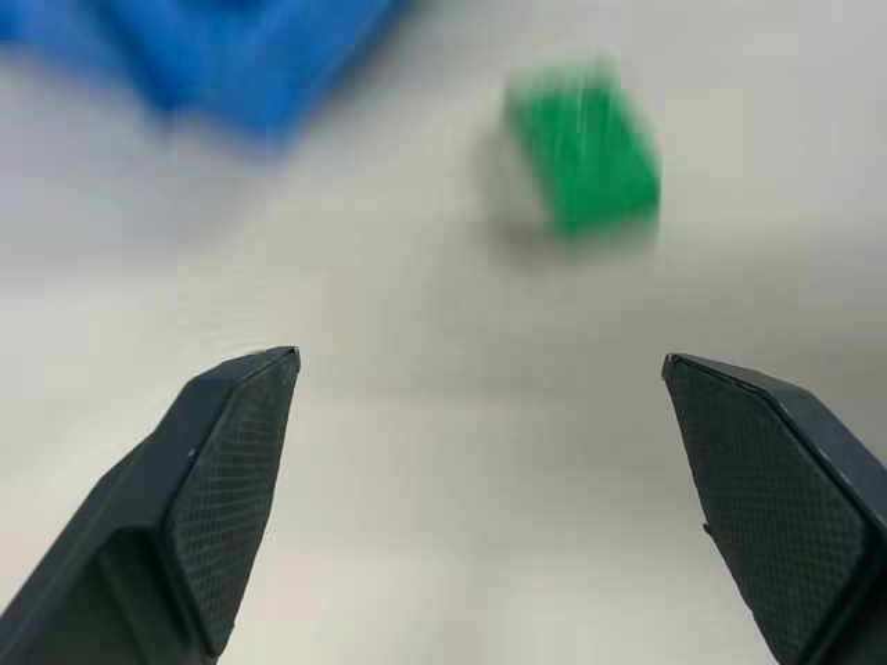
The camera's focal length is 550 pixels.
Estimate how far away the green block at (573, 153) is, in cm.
17.2
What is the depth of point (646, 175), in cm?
16.3
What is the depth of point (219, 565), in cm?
6.8
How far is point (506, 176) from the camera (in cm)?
17.8
